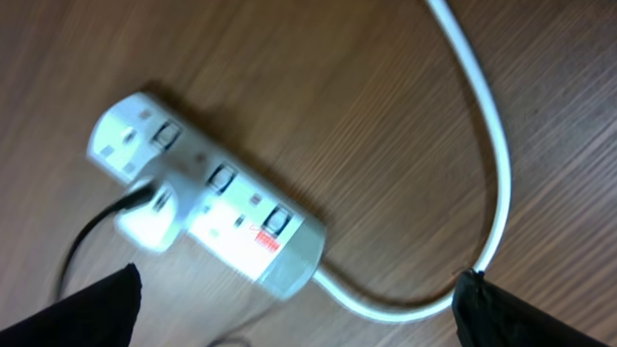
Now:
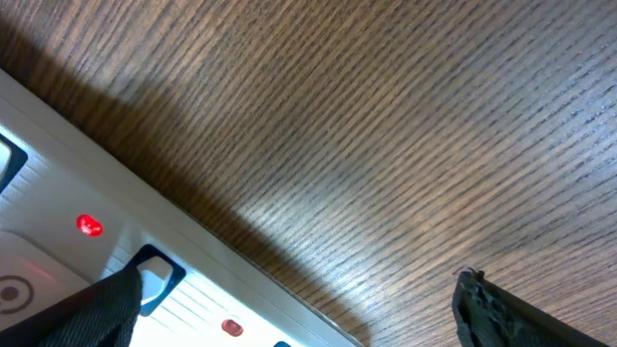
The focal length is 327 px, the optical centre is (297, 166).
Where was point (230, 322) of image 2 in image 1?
[256, 194]
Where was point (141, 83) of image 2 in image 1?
[218, 105]
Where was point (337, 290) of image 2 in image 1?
[303, 189]
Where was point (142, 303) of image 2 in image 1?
[219, 188]
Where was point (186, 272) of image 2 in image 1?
[236, 174]
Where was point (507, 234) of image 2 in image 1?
[365, 147]
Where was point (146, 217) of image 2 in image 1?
[220, 154]
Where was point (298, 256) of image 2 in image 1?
[283, 173]
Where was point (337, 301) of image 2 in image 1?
[304, 196]
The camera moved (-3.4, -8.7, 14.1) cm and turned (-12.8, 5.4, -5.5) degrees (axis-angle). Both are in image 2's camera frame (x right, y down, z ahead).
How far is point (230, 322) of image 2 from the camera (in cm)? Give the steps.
In image 1: (256, 194)
Lens distortion: small
Corrected for the turn = (256, 194) rotated by (12.8, -5.4, 5.5) degrees = (225, 115)
Disparity in y = 115 - 322 = -207 px
Pixels from centre = 115 - 166 = -51 px
Depth = (focal length * move down - pixels from centre * move ahead) / disparity = (327 * (-8.7) - (-51) * 14.1) / (-207) = (-2844.9 - (-719.1)) / (-207) = -2125.8 / (-207) = 10.3 cm
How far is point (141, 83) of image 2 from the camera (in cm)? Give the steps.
In image 1: (218, 105)
Lens distortion: small
Corrected for the turn = (218, 105) rotated by (12.8, -5.4, 5.5) degrees = (188, 12)
Disparity in y = 12 - 83 = -71 px
Pixels from centre = 12 - 166 = -154 px
Depth = (focal length * move down - pixels from centre * move ahead) / disparity = (327 * (-8.7) - (-154) * 14.1) / (-71) = (-2844.9 - (-2171.4)) / (-71) = -673.5 / (-71) = 9.5 cm
